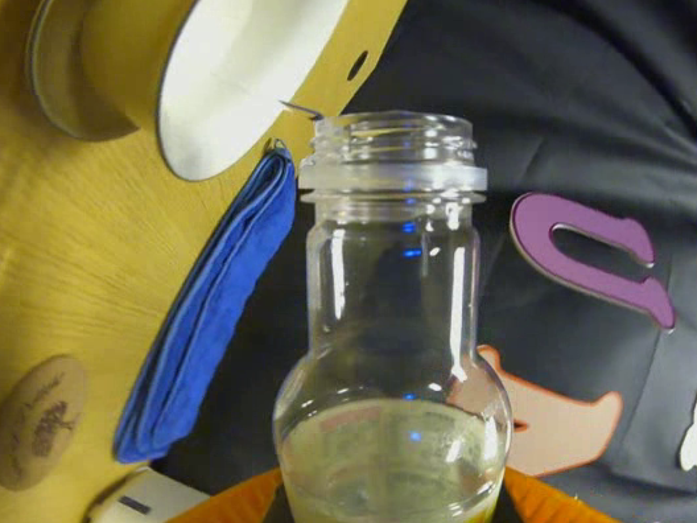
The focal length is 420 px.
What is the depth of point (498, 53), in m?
0.706
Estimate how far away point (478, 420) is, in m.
0.092
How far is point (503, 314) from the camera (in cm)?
62.0
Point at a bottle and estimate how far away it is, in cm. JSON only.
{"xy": [391, 418], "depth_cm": 8.8}
